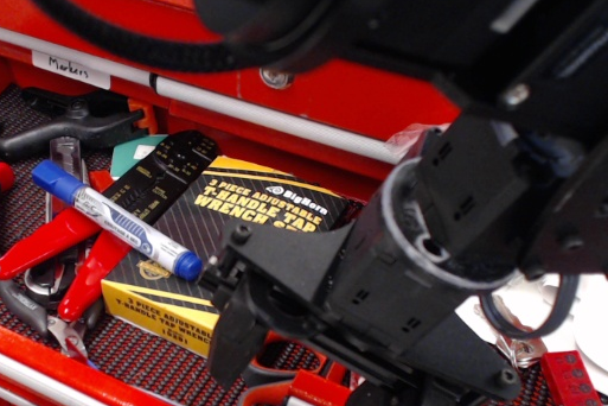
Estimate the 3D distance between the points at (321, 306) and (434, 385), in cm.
4.8
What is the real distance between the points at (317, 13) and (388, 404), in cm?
18.1
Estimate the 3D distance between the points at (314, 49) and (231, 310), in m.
0.136
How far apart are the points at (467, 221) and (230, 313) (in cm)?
8.4
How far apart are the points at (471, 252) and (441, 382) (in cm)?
6.8
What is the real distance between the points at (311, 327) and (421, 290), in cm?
4.8
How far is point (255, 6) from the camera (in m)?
0.093
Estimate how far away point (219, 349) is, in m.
0.240
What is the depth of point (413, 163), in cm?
19.0
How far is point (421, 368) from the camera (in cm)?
23.5
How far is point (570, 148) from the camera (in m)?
0.155
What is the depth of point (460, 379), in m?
0.215
